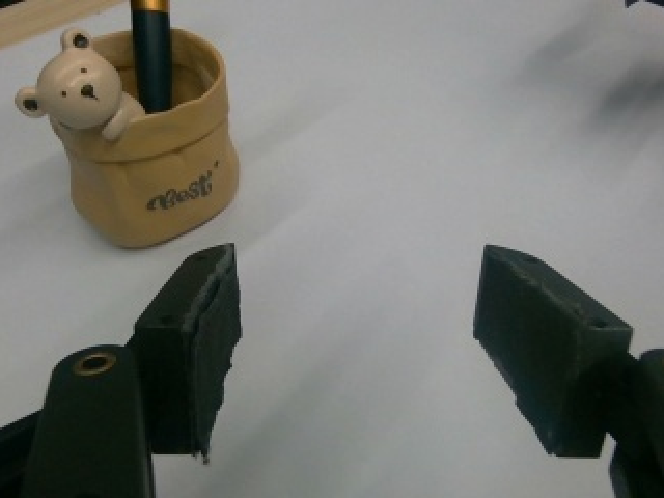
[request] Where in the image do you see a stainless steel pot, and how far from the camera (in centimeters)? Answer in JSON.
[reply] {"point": null, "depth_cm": null}
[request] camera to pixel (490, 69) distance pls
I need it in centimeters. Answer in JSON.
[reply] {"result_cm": 36.3}
